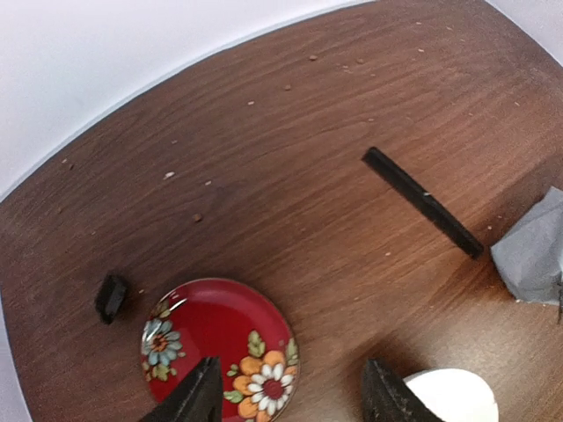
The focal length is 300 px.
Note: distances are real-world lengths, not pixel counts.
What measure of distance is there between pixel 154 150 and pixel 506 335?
18.69 inches

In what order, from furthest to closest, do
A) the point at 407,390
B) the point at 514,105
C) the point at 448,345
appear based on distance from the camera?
the point at 514,105 → the point at 448,345 → the point at 407,390

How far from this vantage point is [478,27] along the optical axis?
15.94 inches

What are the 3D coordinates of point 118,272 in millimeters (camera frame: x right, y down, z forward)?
(-199, 62, 302)

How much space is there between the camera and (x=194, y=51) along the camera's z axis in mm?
413

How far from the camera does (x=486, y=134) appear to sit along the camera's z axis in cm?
32.3

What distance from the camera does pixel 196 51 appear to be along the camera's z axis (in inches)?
16.28

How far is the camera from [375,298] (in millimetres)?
272

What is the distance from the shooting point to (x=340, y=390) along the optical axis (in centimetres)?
24.5

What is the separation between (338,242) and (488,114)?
0.949 ft

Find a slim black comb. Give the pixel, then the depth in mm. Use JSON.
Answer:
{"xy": [422, 202], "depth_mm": 299}

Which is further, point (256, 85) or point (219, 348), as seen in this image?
point (256, 85)

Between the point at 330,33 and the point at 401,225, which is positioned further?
the point at 330,33

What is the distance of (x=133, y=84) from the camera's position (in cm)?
40.1

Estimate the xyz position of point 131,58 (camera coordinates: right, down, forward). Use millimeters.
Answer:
(-241, -247, 363)

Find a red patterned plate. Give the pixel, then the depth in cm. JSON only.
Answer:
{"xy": [221, 294], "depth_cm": 27.3}

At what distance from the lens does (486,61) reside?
0.37 meters

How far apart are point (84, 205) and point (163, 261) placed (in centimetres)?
15.9

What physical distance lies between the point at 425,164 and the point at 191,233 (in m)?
0.28
